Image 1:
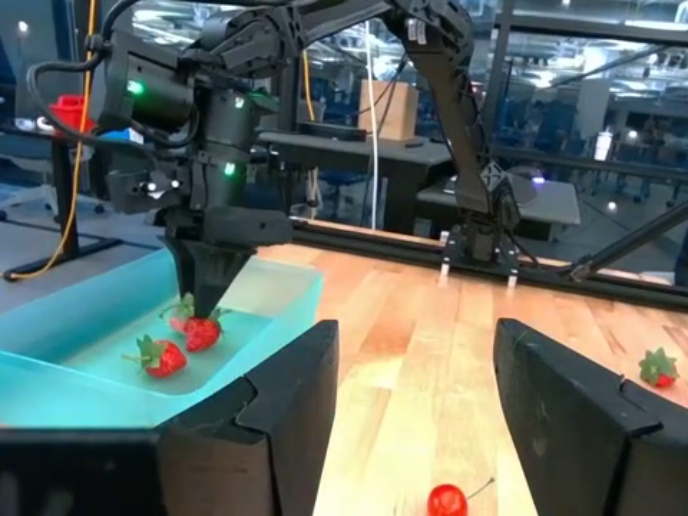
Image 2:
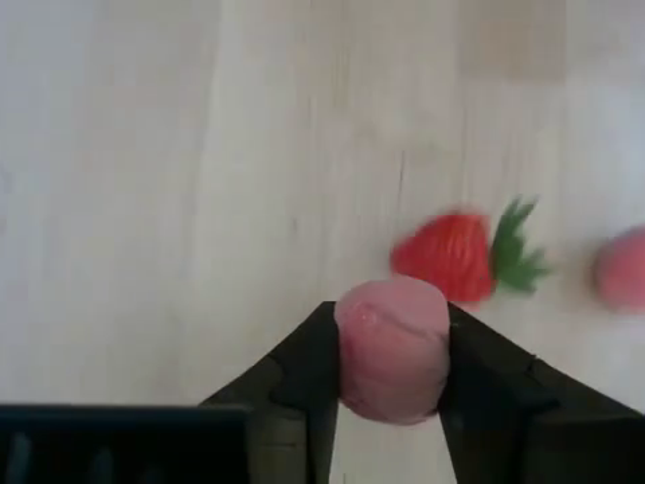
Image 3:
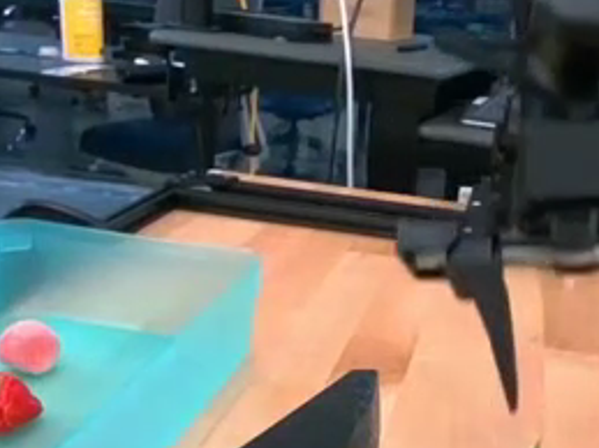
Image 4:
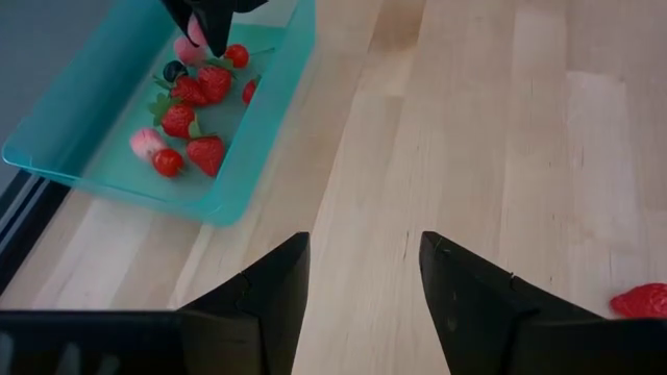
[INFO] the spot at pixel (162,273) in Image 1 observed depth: 54.9cm
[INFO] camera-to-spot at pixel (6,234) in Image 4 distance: 28.6cm
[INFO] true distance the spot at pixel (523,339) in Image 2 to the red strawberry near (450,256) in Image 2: 4.8cm
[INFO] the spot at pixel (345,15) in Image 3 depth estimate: 126.1cm
